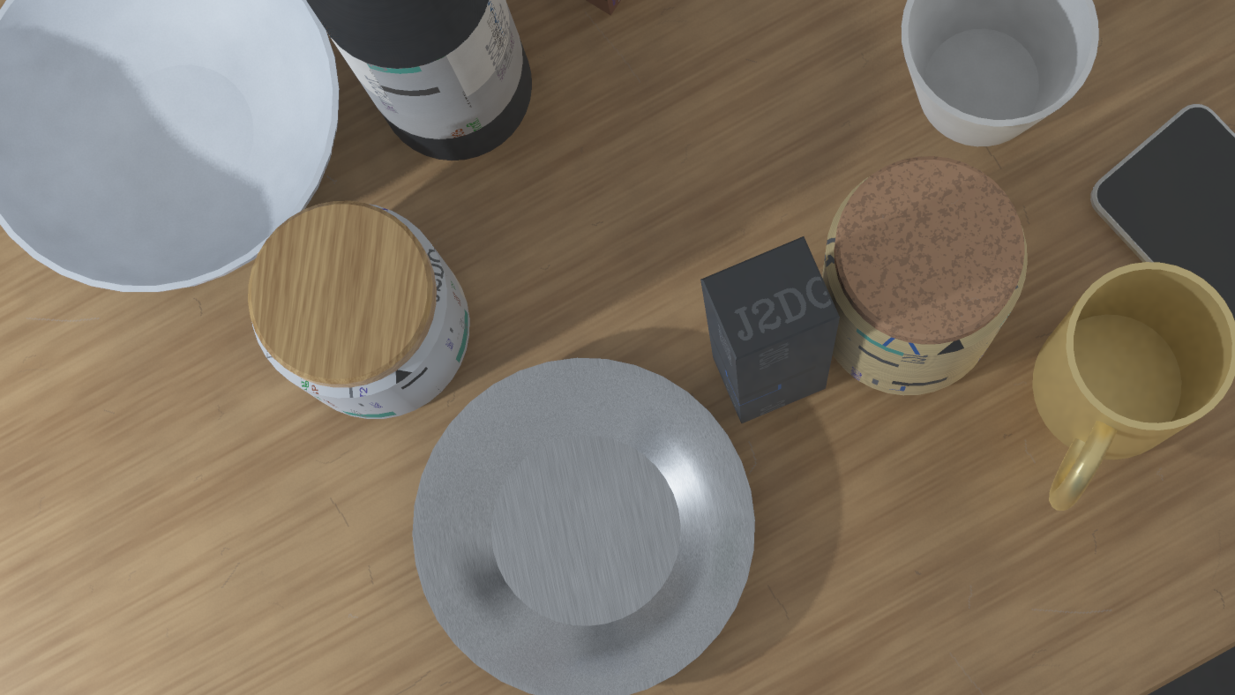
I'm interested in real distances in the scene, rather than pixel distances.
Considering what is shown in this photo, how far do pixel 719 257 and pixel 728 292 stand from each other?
7.75 inches

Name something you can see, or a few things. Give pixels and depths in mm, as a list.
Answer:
- cup [997, 62]: 981 mm
- plate [583, 528]: 958 mm

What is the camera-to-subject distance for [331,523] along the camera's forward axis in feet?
3.187

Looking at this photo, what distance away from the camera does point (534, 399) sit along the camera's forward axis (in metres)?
0.960

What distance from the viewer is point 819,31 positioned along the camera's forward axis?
994mm

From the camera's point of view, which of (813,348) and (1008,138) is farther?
(1008,138)

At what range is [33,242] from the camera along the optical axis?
955 millimetres

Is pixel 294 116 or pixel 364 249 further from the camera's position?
pixel 294 116

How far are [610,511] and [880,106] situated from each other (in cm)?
23.6

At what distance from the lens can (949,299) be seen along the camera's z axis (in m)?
0.825

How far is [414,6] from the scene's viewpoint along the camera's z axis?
80.1cm

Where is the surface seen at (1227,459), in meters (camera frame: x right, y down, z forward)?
(0.283, 0.052, 0.946)

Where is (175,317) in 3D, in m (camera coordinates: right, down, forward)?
(-0.216, -0.014, 0.994)

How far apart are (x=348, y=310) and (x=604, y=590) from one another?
18.3cm

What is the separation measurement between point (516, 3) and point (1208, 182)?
0.345 m

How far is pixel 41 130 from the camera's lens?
3.266 feet

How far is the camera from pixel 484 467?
37.82 inches

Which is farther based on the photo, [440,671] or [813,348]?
[440,671]
